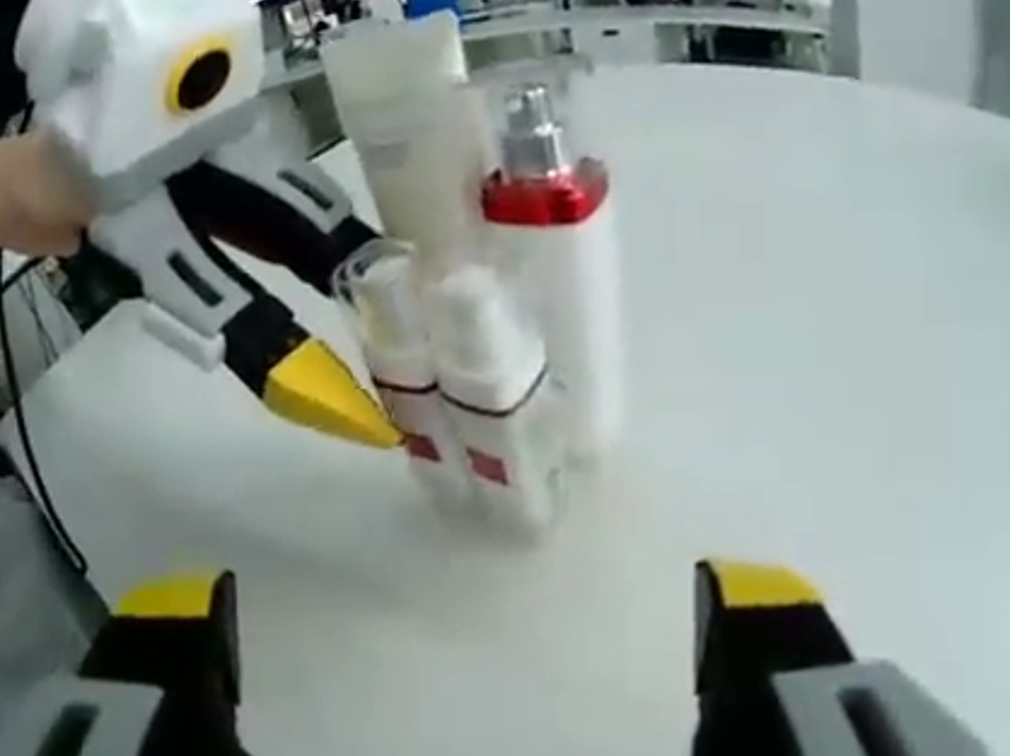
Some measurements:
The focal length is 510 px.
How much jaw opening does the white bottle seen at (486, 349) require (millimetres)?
33 mm.
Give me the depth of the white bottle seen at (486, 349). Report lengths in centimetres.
14.1 cm.
